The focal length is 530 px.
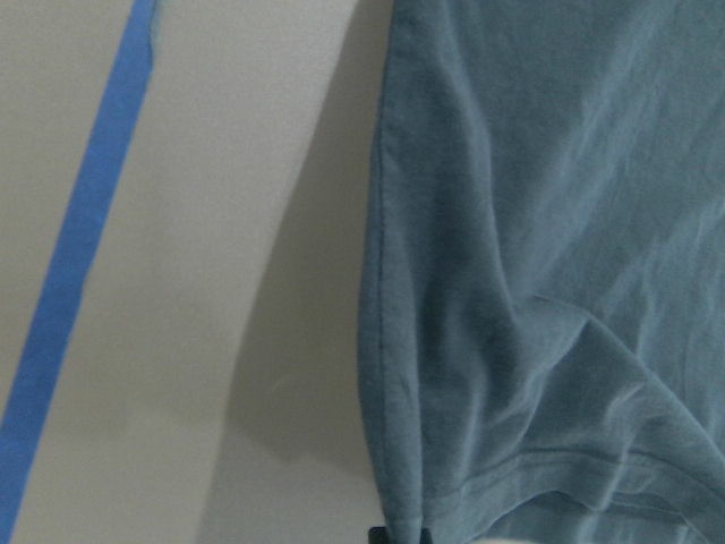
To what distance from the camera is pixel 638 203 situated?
238 millimetres

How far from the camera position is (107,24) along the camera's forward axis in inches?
5.57

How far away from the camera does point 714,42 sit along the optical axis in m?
0.250

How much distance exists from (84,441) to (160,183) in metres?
0.074

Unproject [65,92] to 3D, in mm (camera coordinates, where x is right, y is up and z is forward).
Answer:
(-78, 48, 137)

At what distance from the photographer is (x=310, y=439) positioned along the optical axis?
171 millimetres

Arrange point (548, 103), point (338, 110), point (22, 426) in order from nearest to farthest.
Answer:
1. point (22, 426)
2. point (338, 110)
3. point (548, 103)

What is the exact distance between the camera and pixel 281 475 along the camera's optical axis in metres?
0.167

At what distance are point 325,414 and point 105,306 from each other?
7.5 cm

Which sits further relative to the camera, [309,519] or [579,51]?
[579,51]

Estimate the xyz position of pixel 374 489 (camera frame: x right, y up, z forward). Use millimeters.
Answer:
(4, -74, 182)

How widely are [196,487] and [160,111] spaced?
0.359 ft

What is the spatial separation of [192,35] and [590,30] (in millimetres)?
155

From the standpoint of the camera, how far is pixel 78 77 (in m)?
0.139

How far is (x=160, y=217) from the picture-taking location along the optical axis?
0.149m

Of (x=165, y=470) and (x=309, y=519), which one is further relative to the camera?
(x=309, y=519)

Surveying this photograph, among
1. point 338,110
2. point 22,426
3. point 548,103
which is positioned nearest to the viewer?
point 22,426

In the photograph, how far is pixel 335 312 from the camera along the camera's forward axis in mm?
173

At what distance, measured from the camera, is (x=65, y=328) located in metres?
0.139

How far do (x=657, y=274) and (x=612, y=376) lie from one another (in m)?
0.057

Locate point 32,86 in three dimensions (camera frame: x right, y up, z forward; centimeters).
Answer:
(-8.5, 4.8, 13.4)

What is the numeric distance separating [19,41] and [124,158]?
0.120 ft
